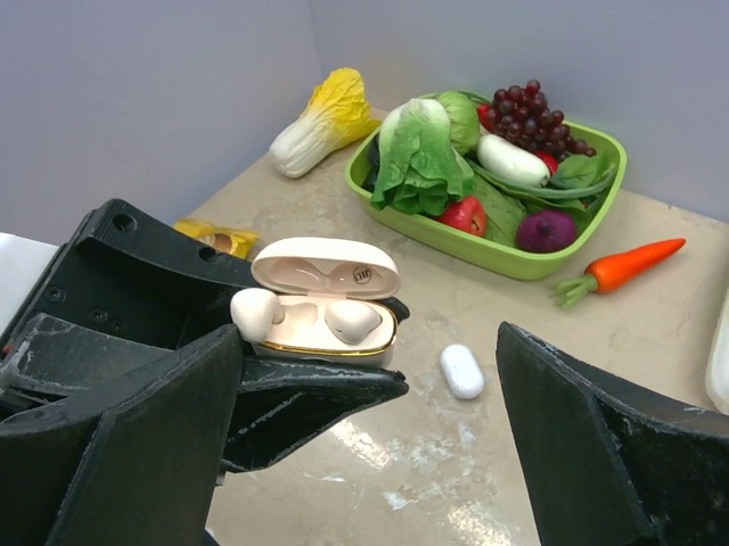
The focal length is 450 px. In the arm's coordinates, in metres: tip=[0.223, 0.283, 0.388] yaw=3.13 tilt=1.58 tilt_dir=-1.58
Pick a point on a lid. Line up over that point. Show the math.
Lid: pixel (355, 270)
Spot straight below the gripper: (370, 340)
Offset right in the picture ≈ -0.004 m
Offset up in the picture ≈ 0.023 m
Picture right, in the arm's axes = (cos(yaw), sin(yaw)) = (cos(3.13), sin(3.13)) = (-1.000, 0.012)
Picture up, in the arm's axes = (-sin(yaw), cos(yaw)) = (-0.012, -1.000)
Move = offset right × picture right + offset up × picture up = -0.004 × (-1.000, 0.012) + 0.023 × (-0.012, -1.000) = (0.004, -0.023) m
Target = tip + move = (0.223, 0.283) + (0.004, -0.023) = (0.227, 0.260) m
Length of the move = √(0.004² + (-0.023)²) = 0.023 m
Lined up to begin with (within 0.02 m)? 0.023 ≥ 0.02, so no
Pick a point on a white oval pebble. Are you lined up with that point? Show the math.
White oval pebble: pixel (459, 364)
Spot straight below the gripper: (370, 340)
Offset right in the picture ≈ 0.055 m
Offset up in the picture ≈ 0.175 m (as if seen from straight overhead; perspective puts the point's pixel below the landing spot)
Picture right, in the arm's axes = (cos(yaw), sin(yaw)) = (cos(3.13), sin(3.13)) = (-1.000, 0.012)
Picture up, in the arm's axes = (-sin(yaw), cos(yaw)) = (-0.012, -1.000)
Move = offset right × picture right + offset up × picture up = 0.055 × (-1.000, 0.012) + 0.175 × (-0.012, -1.000) = (-0.057, -0.174) m
Target = tip + move = (0.223, 0.283) + (-0.057, -0.174) = (0.166, 0.109) m
Length of the move = √((-0.057)² + (-0.174)²) = 0.183 m
Lined up (within 0.02 m)? 0.183 ≥ 0.02, so no
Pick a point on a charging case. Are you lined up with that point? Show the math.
Charging case: pixel (312, 272)
Spot straight below the gripper: (370, 340)
Offset right in the picture ≈ -0.020 m
Offset up in the picture ≈ 0.024 m
Picture right, in the arm's axes = (cos(yaw), sin(yaw)) = (cos(3.13), sin(3.13)) = (-1.000, 0.012)
Picture up, in the arm's axes = (-sin(yaw), cos(yaw)) = (-0.012, -1.000)
Move = offset right × picture right + offset up × picture up = -0.020 × (-1.000, 0.012) + 0.024 × (-0.012, -1.000) = (0.020, -0.024) m
Target = tip + move = (0.223, 0.283) + (0.020, -0.024) = (0.243, 0.259) m
Length of the move = √(0.020² + (-0.024)²) = 0.031 m
Lined up (within 0.02 m)? 0.031 ≥ 0.02, so no
